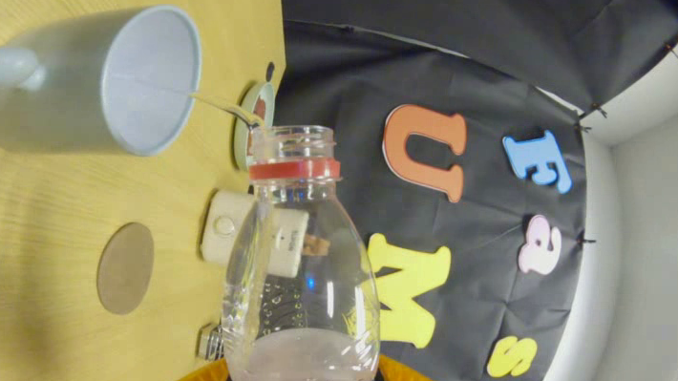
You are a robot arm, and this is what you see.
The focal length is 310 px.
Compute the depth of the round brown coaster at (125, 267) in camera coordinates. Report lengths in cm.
26.5 cm.
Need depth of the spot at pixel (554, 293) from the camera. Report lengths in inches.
40.1 in.
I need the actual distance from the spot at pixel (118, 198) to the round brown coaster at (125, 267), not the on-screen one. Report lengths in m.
0.085 m.
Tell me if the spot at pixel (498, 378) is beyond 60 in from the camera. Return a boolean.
False
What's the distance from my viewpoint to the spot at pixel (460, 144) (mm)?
1013 mm.
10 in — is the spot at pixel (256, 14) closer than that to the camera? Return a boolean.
False
